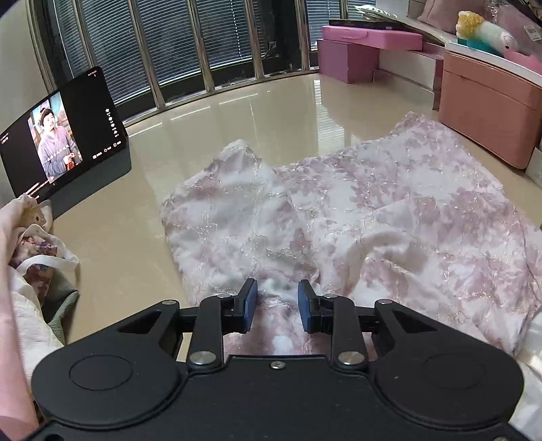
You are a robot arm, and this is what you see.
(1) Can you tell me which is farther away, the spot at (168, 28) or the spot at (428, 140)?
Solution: The spot at (168, 28)
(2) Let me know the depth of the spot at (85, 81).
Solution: 33.5 centimeters
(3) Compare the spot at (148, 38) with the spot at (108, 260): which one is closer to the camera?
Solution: The spot at (108, 260)
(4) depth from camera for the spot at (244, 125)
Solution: 39.3 centimeters
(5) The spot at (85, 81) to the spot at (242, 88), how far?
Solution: 37.7 centimeters
